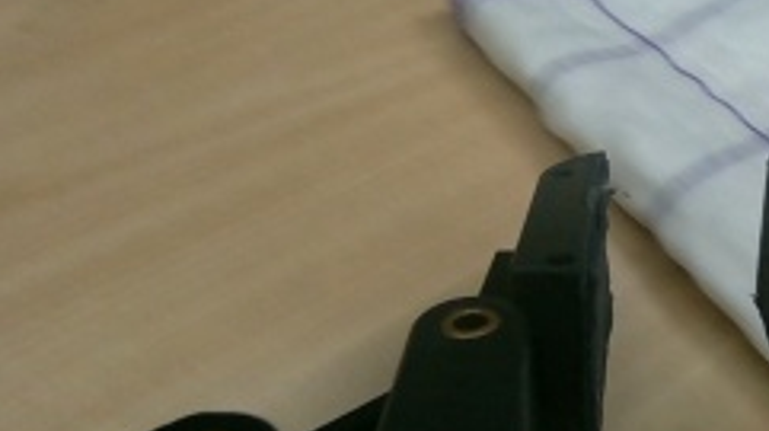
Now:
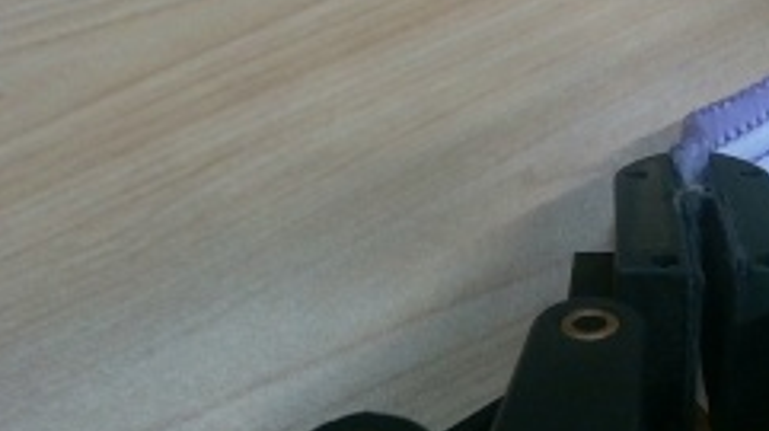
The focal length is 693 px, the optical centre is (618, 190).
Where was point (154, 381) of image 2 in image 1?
[208, 112]
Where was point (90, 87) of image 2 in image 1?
out of view
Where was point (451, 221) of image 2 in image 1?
[374, 39]
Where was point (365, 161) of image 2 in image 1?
[322, 14]
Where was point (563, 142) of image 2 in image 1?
[441, 0]
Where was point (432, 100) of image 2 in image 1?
out of view
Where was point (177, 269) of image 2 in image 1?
[216, 66]
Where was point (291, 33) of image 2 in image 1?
out of view
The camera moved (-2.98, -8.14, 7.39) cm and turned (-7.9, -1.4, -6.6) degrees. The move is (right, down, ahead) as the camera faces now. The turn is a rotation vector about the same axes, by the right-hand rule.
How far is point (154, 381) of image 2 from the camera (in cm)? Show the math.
Same point in image 1: (208, 112)
Lens distortion: small
Without the rotation = (208, 112) rotated by (7.9, 1.4, 6.6) degrees = (236, -32)
Parallax in y = -32 - 381 = -413 px
Pixels from centre = -32 - 190 = -222 px
Depth = (focal length × move down - pixels from centre × move ahead) / parallax = (693 × (-8.14) - (-222) × 7.39) / (-413) = (-5641.02 - (-1640.58)) / (-413) = -4000.44 / (-413) = 9.7 cm
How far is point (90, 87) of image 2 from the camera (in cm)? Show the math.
Same point in image 1: out of view, so can't triangulate
Estimated depth ≈ 11.4 cm
